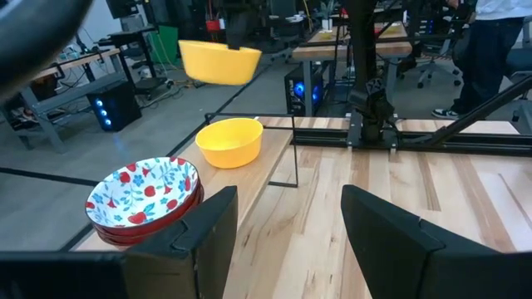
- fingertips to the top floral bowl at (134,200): Left 17.9 cm, then down 11.7 cm, then forward 19.9 cm.
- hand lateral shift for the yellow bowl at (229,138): Left 8.0 cm.
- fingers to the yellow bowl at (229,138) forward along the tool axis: 37.2 cm.
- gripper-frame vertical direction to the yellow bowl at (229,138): Down.
